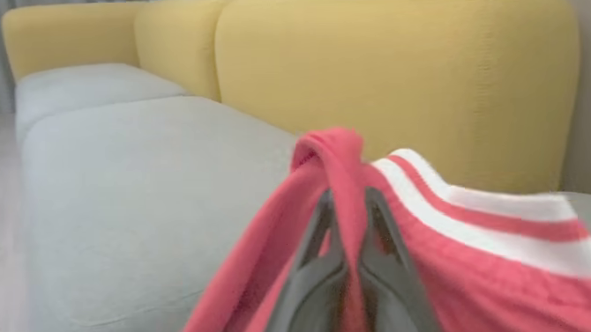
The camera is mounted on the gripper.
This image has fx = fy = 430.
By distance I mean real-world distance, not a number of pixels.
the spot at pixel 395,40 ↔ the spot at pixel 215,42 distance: 37 inches
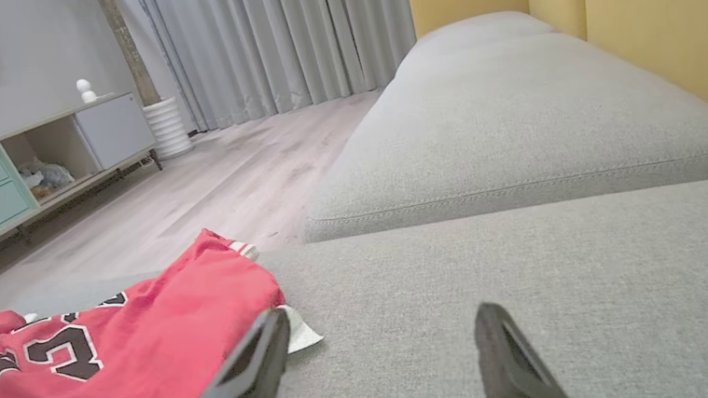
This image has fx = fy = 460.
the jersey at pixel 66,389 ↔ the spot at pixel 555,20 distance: 73 inches
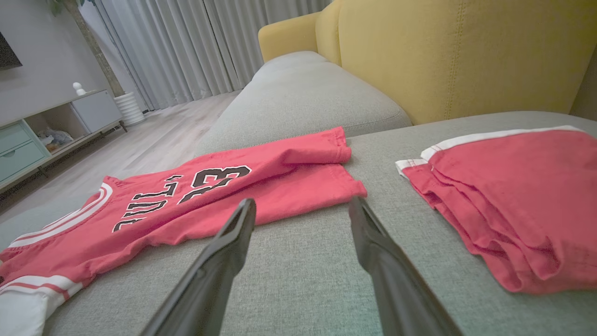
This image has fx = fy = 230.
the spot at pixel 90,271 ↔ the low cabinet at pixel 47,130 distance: 108 inches
